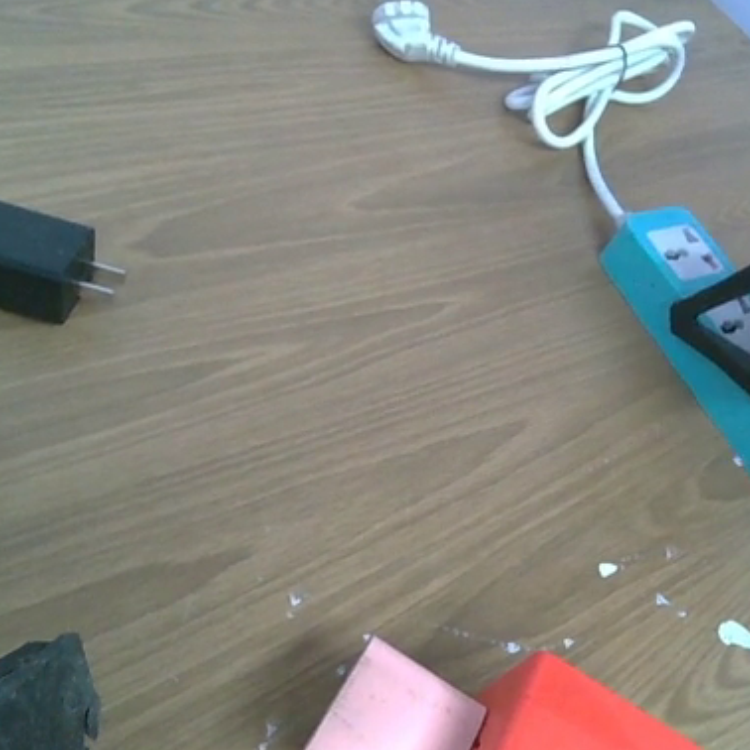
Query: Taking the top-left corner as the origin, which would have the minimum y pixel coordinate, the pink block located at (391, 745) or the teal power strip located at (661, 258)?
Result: the teal power strip
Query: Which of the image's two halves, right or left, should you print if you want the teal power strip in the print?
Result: right
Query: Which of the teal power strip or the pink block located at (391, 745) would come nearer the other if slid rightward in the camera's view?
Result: the pink block
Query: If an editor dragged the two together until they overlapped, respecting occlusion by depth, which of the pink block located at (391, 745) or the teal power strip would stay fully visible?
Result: the pink block
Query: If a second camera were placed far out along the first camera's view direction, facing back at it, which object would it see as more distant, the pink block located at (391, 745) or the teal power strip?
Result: the pink block
